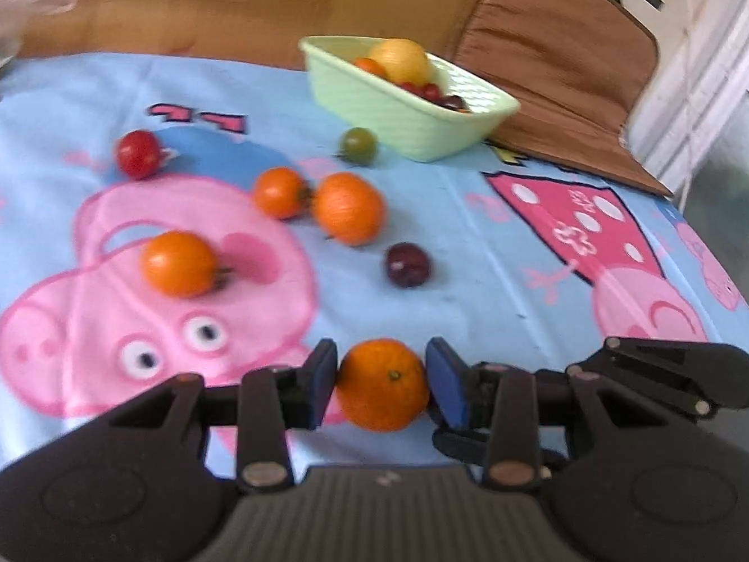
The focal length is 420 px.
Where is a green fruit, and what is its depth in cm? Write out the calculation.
Location: (357, 145)
Endpoints: (340, 142), (377, 149)
Size in pixels = sqrt((377 - 340)**2 + (149 - 142)**2) = 38 px
Real size ~ 2.6 cm
Distance from the camera = focal length * real size / size in pixels = 420 * 2.6 / 38 = 28.7 cm
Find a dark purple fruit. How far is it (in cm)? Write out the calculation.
Location: (407, 264)
Endpoints: (385, 264), (431, 264)
Size in pixels = 431 - 385 = 46 px
Real size ~ 2.4 cm
Distance from the camera = focal length * real size / size in pixels = 420 * 2.4 / 46 = 21.9 cm
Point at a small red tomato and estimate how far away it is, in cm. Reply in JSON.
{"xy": [139, 150], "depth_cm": 20.2}
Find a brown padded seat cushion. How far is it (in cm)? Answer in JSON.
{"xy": [541, 34], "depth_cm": 47.4}
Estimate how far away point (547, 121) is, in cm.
53.3
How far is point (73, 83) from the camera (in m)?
0.260
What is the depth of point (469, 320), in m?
0.225
